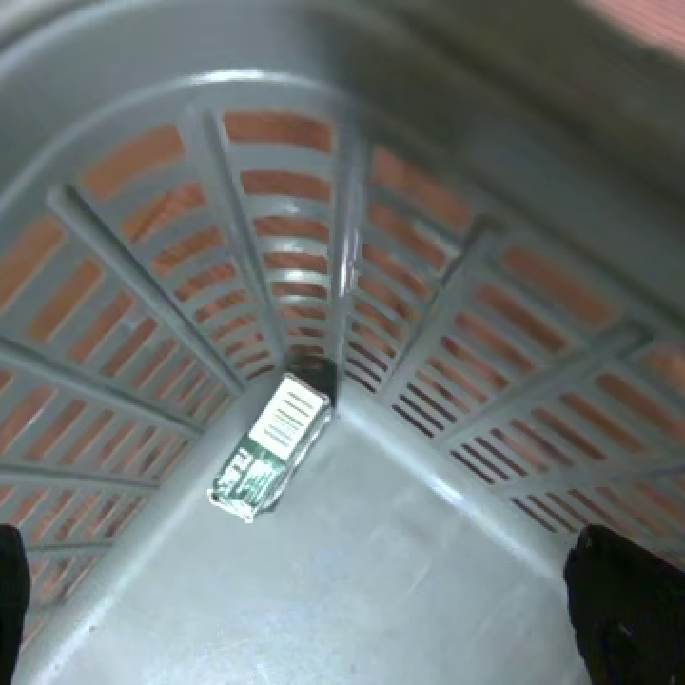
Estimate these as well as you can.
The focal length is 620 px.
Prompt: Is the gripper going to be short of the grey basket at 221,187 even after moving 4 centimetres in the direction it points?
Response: yep

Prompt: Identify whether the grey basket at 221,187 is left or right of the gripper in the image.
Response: left

